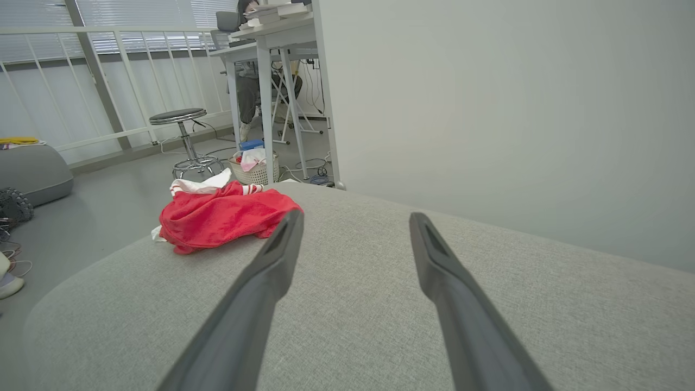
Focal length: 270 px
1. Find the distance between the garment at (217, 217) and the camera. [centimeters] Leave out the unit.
38.5
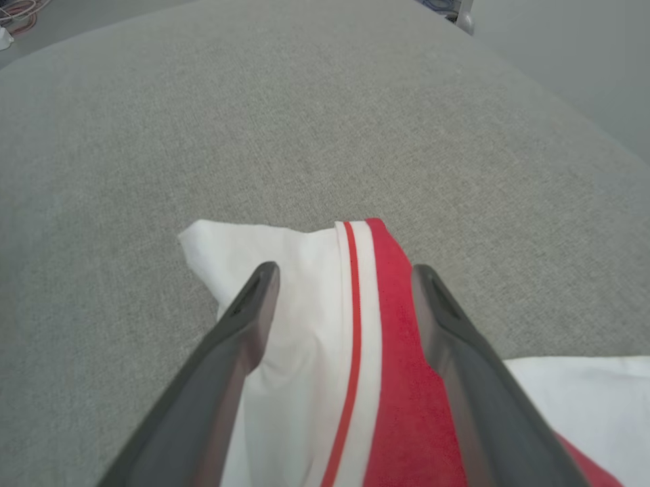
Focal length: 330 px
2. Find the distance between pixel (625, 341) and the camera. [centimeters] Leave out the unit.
15.1
